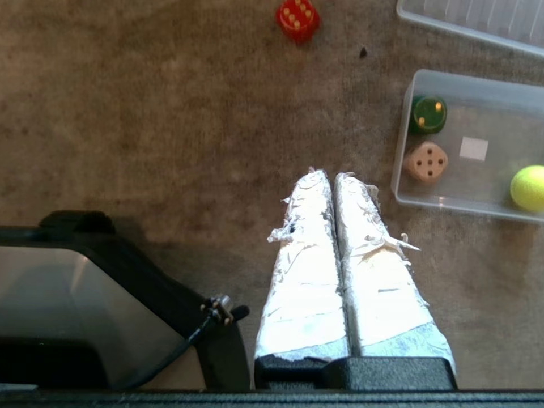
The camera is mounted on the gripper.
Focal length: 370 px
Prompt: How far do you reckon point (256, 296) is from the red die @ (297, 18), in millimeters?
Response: 429 millimeters.

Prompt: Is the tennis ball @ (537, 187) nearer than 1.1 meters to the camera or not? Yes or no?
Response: Yes.

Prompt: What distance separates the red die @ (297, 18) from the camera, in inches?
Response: 20.2 inches.

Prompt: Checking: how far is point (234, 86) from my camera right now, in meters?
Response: 0.575 meters.

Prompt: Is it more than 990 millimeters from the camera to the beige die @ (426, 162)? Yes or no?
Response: No.

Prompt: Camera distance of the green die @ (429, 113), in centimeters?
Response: 49.8 centimeters.

